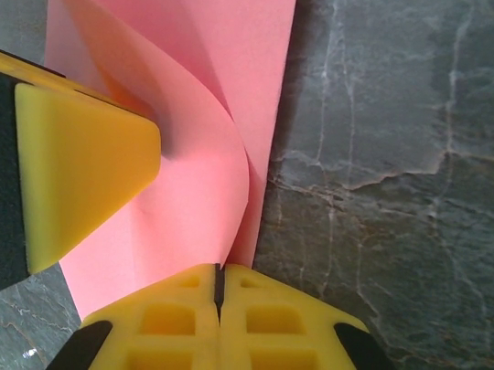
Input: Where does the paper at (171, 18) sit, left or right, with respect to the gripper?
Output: For the paper at (171, 18), it's left.
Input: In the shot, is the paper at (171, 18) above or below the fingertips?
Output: In the shot, the paper at (171, 18) is above the fingertips.
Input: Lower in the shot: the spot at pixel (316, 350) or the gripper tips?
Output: In the shot, the spot at pixel (316, 350) appears lower than the gripper tips.
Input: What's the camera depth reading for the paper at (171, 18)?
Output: I'd say 8.8 centimeters.
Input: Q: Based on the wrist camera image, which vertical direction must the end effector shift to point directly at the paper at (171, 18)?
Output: Needs to go up.
